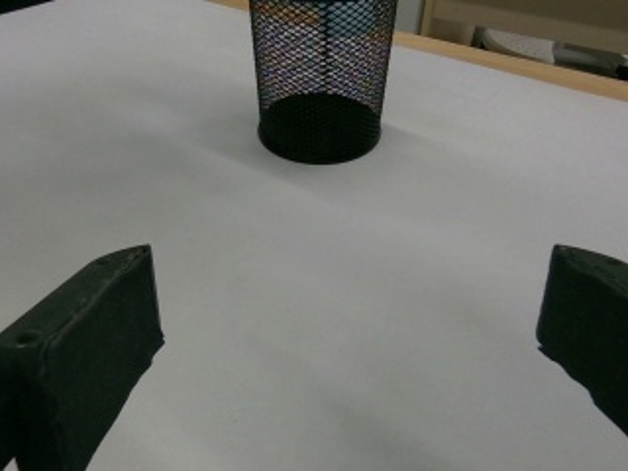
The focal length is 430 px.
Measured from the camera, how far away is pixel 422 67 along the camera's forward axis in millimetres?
370

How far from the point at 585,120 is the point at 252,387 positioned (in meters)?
0.297

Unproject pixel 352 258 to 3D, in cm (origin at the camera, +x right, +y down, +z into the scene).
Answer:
(1.9, 1.1, 20.8)

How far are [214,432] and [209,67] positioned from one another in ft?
1.028

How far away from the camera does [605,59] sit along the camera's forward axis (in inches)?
67.58

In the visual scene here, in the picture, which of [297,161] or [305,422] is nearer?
[305,422]

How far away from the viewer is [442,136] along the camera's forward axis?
0.290 metres

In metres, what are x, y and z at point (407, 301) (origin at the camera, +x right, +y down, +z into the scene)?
(0.041, 0.029, 0.189)

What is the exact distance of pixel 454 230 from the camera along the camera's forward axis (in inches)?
8.73

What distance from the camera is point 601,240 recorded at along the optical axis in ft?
0.711

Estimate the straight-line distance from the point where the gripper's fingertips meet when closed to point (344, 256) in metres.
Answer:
0.097

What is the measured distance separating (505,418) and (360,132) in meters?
0.173

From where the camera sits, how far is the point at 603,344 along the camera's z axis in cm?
7.9

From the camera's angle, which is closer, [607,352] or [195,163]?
[607,352]

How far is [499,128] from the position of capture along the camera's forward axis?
11.67 inches

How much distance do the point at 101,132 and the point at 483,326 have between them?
26.9 cm

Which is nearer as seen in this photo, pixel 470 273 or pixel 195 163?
pixel 470 273

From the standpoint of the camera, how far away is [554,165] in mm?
264

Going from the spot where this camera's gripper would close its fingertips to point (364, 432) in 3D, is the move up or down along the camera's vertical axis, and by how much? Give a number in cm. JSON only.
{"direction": "down", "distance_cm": 6.2}

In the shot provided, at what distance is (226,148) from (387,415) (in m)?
0.193

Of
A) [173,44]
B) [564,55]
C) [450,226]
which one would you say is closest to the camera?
[450,226]

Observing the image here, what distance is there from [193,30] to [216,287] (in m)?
0.345

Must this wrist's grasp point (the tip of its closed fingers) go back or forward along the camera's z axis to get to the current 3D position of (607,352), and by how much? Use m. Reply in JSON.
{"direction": "back", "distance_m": 0.035}

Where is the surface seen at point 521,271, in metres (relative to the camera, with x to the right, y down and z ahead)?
(0.098, 0.017, 0.202)

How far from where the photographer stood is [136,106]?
0.319 metres

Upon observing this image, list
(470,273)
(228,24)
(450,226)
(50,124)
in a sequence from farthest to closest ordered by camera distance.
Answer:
(228,24), (50,124), (450,226), (470,273)

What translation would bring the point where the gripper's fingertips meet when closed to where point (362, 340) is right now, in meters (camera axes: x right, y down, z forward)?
(0.012, 0.037, 0.063)
